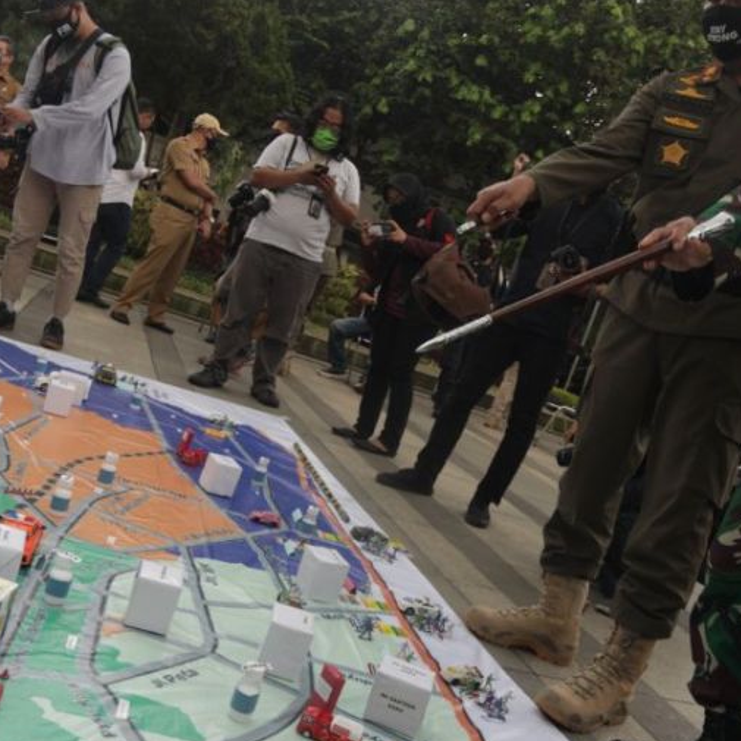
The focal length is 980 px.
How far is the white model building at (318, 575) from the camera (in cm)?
317.4
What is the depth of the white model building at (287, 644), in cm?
248.8
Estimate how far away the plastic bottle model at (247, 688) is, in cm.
224.2
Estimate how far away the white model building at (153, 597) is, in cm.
248.4
